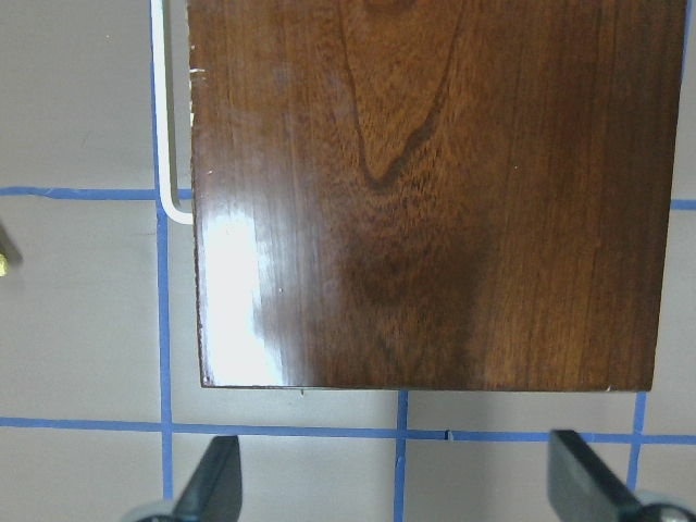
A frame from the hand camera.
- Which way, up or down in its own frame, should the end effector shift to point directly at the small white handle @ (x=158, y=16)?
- Up.
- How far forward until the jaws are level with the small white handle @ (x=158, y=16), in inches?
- 7.0in.
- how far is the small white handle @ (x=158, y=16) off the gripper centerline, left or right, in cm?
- 13.5cm left.
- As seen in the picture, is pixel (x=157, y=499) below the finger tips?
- Yes.
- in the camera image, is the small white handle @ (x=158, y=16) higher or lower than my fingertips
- Higher.
